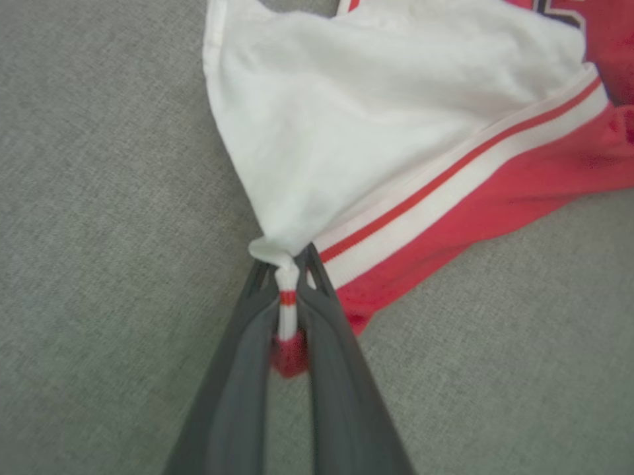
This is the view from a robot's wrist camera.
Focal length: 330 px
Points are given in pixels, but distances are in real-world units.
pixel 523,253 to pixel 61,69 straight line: 8.6 inches
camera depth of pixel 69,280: 4.2 inches
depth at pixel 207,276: 4.7 inches
